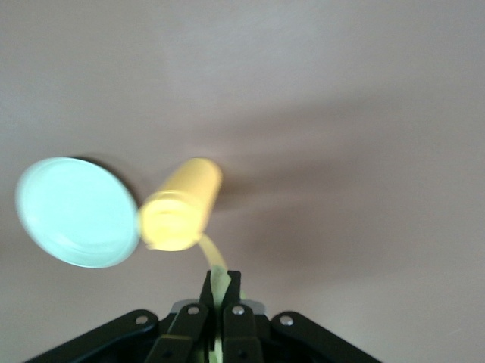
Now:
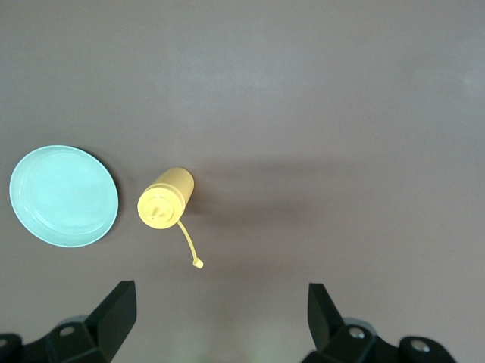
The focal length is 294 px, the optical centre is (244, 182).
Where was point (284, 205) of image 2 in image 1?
[339, 181]
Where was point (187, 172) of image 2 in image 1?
[207, 162]
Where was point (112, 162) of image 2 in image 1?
[119, 166]
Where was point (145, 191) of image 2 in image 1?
[148, 206]
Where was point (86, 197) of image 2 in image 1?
[101, 210]
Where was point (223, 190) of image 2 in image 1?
[257, 175]
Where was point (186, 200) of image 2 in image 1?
[206, 202]
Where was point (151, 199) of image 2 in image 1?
[156, 216]
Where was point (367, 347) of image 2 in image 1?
on the gripper
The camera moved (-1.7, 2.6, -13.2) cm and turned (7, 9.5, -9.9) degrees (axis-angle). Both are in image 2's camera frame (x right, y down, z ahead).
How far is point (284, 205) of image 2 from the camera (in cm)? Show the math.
Same point in image 1: (339, 181)
Lens distortion: small
With the camera's turn undone = (339, 181) rotated by (-7, -9.5, 9.9) degrees = (284, 228)
Parallax in y = 228 - 205 = 23 px
Pixels from centre = 228 - 182 = 46 px
Depth = (focal length * move down - pixels from centre * move ahead) / parallax = (294 * 2.6 - 46 * (-13.2)) / 23 = (764.4 - (-607.2)) / 23 = 1371.6 / 23 = 59.6 cm
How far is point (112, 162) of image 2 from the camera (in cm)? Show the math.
Same point in image 1: (119, 166)
Lens distortion: small
With the camera's turn undone = (119, 166) rotated by (-7, -9.5, 9.9) degrees = (59, 174)
Parallax in x = 59 - 112 = -53 px
Pixels from centre = 59 - 244 = -185 px
Depth = (focal length * move right - pixels from centre * move ahead) / parallax = (294 * (-1.7) - (-185) * (-13.2)) / (-53) = (-499.8 - 2442) / (-53) = -2941.8 / (-53) = 55.5 cm
